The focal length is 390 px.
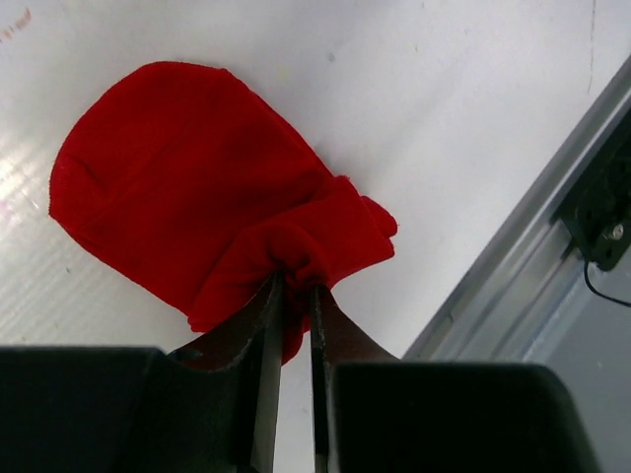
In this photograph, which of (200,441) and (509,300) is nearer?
(200,441)

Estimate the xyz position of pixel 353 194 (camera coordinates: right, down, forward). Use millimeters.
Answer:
(14, -16, 139)

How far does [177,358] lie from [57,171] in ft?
0.293

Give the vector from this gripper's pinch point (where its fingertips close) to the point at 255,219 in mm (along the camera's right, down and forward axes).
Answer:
(-17, -25, 0)

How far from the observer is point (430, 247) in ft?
0.669

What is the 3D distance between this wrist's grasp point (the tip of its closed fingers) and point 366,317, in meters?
0.061

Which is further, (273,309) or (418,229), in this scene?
(418,229)

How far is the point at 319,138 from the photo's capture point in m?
0.166

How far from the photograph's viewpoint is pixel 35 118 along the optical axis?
0.409ft

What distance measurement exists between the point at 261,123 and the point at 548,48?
0.174 meters

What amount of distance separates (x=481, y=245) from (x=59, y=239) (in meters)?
0.204

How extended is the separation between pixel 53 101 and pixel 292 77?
0.085 metres

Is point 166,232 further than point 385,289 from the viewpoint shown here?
No

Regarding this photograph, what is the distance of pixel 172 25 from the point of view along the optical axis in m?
0.135

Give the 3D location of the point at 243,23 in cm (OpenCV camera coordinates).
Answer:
(-2.7, -8.1, 14.4)

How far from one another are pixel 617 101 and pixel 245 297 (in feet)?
0.865

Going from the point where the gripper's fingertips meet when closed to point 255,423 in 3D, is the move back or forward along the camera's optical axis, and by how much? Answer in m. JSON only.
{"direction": "back", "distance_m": 0.079}

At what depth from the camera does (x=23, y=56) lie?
4.73 inches

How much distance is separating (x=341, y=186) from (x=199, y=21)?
0.259 ft

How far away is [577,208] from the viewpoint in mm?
233

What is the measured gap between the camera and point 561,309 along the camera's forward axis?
0.254 m

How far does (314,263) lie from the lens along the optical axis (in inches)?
5.26

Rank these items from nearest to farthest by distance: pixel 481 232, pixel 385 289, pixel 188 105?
pixel 188 105, pixel 385 289, pixel 481 232

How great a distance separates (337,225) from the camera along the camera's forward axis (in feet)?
0.448

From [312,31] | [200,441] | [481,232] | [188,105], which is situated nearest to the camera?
[200,441]

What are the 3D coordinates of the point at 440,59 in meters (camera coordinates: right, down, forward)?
(0.060, -0.086, 0.183)

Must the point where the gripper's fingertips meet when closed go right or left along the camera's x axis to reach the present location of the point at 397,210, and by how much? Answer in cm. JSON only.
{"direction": "right", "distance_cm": 4.7}
